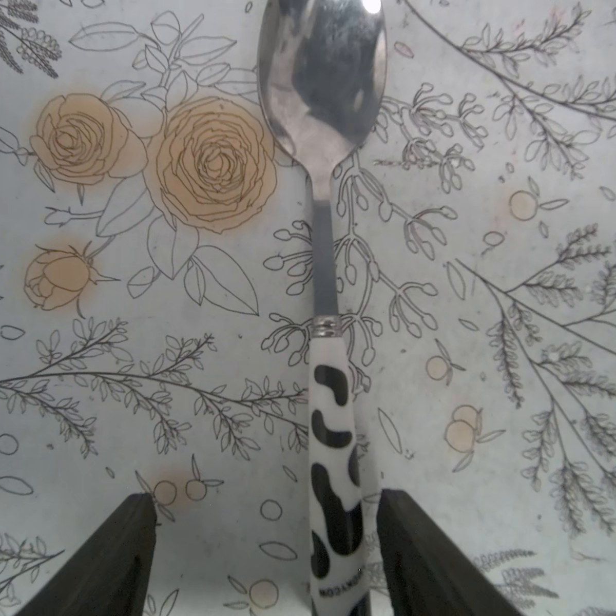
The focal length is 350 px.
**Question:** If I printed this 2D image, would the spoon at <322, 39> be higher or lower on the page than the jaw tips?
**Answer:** Higher.

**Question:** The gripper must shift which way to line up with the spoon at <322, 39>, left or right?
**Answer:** Right.

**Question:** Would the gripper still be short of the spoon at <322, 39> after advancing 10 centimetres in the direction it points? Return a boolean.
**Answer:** False

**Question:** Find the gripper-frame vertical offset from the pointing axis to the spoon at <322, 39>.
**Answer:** 10.9 centimetres up.

